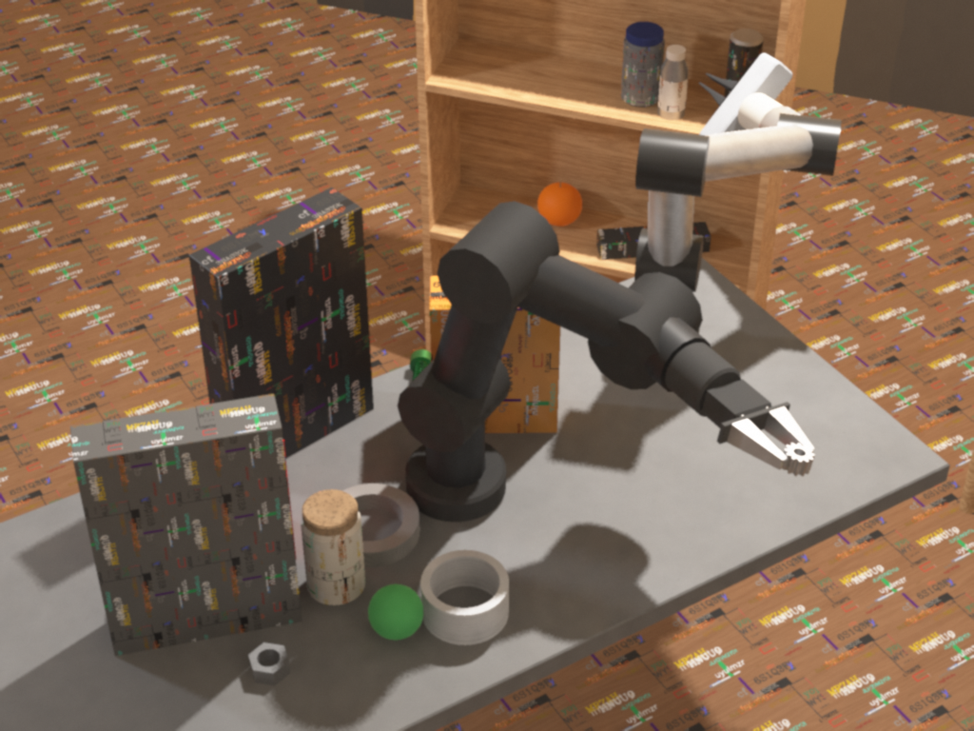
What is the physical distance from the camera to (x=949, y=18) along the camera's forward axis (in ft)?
12.568

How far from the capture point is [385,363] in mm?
3289

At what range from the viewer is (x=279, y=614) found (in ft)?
6.117

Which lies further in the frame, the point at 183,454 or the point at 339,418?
the point at 339,418

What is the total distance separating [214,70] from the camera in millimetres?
4125

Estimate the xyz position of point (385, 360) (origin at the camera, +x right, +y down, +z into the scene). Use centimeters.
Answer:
(-19.4, -1.0, 329.5)

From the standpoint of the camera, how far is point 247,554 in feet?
5.892

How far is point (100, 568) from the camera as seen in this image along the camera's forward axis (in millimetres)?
1758

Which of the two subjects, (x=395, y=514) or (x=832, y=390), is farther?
(x=832, y=390)

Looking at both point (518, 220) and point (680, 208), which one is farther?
point (680, 208)

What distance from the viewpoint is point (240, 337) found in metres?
1.922

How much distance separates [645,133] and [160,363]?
5.114 feet

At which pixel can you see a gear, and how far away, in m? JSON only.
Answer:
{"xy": [798, 459], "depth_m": 1.704}

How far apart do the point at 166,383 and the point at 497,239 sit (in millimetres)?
1630

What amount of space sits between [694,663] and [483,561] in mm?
934

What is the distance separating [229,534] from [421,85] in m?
1.295

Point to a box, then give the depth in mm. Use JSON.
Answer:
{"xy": [290, 316], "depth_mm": 1961}

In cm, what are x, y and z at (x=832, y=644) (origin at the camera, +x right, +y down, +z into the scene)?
(55.2, 44.6, 275.0)

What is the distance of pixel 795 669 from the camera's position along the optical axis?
8.895 feet
